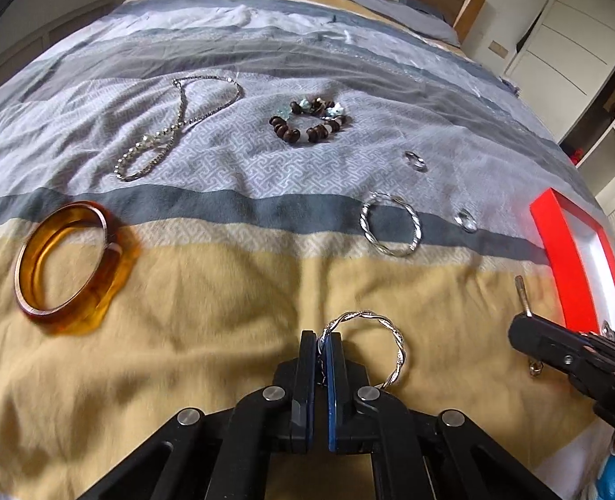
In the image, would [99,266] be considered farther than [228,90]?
No

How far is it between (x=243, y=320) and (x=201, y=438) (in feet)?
0.197

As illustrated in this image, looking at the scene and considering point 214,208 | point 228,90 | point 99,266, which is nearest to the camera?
point 99,266

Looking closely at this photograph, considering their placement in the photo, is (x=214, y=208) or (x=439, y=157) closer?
(x=214, y=208)

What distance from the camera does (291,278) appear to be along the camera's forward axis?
0.131 metres

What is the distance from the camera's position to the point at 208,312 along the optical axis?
11.1cm

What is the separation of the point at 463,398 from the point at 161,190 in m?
0.199

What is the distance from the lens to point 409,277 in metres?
0.145

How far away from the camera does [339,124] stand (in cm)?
21.0

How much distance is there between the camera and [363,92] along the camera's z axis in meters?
0.268

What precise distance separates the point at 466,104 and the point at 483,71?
0.856 m

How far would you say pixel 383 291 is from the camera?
13.6 centimetres

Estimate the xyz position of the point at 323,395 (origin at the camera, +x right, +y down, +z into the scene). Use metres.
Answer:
(0.006, 0.057, 0.096)

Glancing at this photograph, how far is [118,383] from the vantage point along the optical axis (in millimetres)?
77

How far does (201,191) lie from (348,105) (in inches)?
6.81

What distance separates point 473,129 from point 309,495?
427mm

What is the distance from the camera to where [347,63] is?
31.9cm

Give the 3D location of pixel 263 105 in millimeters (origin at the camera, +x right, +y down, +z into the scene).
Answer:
(-38, -121, 204)

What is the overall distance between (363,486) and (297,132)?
20.7cm

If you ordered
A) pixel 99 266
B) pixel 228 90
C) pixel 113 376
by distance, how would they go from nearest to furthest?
pixel 113 376
pixel 99 266
pixel 228 90

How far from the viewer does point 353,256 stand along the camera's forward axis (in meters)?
0.144

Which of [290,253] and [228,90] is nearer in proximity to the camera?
[290,253]

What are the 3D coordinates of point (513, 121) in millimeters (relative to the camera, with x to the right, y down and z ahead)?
(477, -316, 457)
